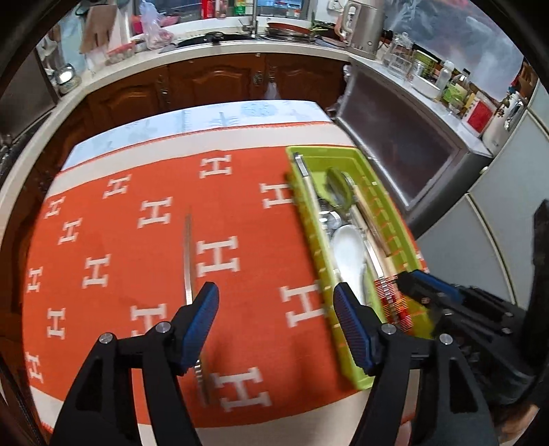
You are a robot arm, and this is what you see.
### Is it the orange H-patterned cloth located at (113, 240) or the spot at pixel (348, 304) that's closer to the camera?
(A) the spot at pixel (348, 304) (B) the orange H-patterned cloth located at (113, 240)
A

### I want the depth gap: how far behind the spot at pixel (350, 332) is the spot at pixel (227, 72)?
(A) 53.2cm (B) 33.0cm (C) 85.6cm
A

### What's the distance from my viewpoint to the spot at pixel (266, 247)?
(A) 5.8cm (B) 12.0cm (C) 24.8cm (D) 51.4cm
C

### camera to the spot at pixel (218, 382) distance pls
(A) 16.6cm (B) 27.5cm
A

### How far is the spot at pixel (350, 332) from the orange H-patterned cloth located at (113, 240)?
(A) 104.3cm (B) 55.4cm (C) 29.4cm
C

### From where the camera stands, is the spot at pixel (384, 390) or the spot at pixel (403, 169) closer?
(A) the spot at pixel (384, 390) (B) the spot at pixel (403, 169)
A

